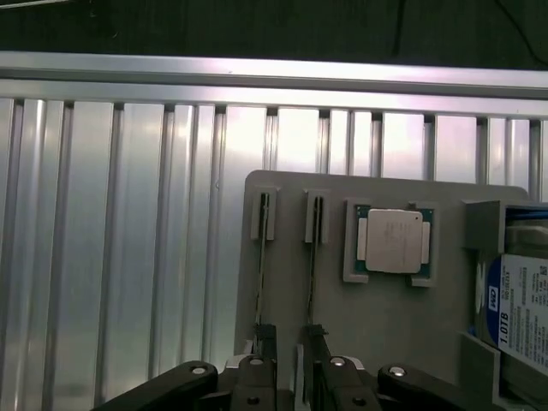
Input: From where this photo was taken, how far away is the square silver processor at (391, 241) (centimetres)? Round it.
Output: From the viewpoint of this photo, the square silver processor at (391, 241) is 23 cm away.
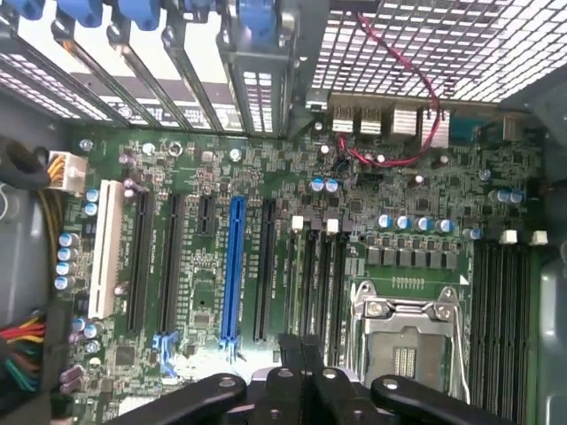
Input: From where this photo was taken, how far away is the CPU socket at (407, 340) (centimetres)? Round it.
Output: From the viewpoint of this photo, the CPU socket at (407, 340) is 23 cm away.
